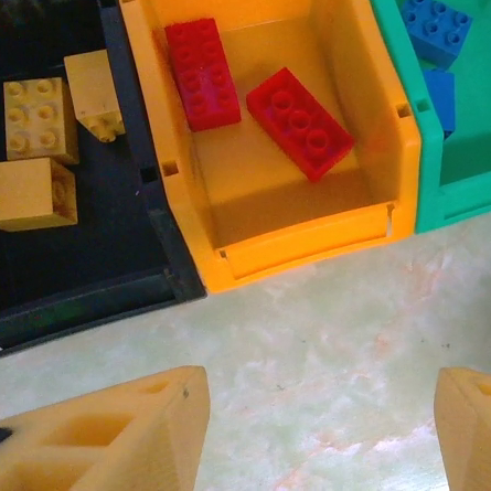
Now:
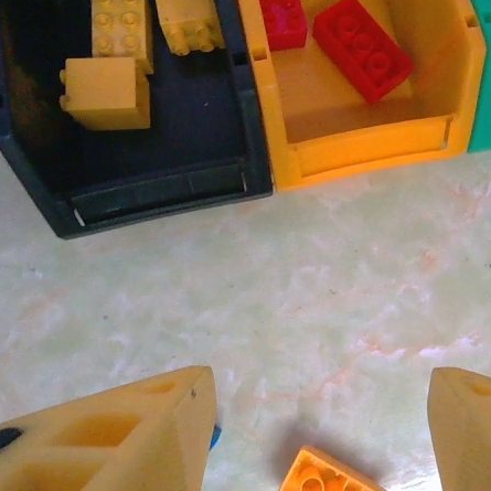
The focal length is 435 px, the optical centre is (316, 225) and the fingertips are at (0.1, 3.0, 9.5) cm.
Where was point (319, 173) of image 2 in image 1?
[253, 274]
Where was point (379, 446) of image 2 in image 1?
out of view
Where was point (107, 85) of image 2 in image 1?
[20, 192]
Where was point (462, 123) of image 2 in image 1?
[404, 210]
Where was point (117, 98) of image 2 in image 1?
[31, 206]
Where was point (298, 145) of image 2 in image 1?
[226, 249]
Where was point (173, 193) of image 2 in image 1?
[99, 305]
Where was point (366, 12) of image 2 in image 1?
[302, 86]
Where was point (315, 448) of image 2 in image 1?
out of view
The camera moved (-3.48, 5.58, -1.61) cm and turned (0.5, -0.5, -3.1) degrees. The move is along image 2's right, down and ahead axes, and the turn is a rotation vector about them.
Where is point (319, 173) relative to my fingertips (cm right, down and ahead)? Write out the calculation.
In image 1: (253, 274)
Lens distortion: small
Corrected for the turn = (253, 274) rotated by (-0.5, 0.5, 3.1) degrees = (254, 274)
Shift in y = 274 - 173 = 101 px
Pixels from centre = 274 - 225 = 49 px
Depth = (focal length * move down - pixels from centre * move ahead) / shift = (435 * 5.58 - 49 * (-1.61)) / 101 = (2427.3 - (-78.89)) / 101 = 2506.19 / 101 = 24.8 cm
Right of the camera = (x - centre x) * depth / focal length = (319 - 316) * 24.8 / 435 = 0.2 cm
Down from the camera = (y - centre y) * depth / focal length = (173 - 225) * 24.8 / 435 = -3.0 cm
Offset = (right, down, depth) - fingertips = (0.2, -3.0, 24.8) - (0.1, 3.0, 9.5) = (0.1, -6.0, 15.3) cm
Would closing now pinch that exact spot? no
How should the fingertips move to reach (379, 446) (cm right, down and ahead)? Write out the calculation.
In image 1: out of view, so can't triangulate
Depth by eye ~ 25.9 cm
Right of the camera = (x - centre x) * depth / focal length = (379 - 316) * 25.9 / 435 = 3.8 cm
Down from the camera = (y - centre y) * depth / focal length = (446 - 225) * 25.9 / 435 = 13.2 cm
Offset = (right, down, depth) - fingertips = (3.8, 13.2, 25.9) - (0.1, 3.0, 9.5) = (3.7, 10.2, 16.4) cm
Would closing now pinch that exact spot? no
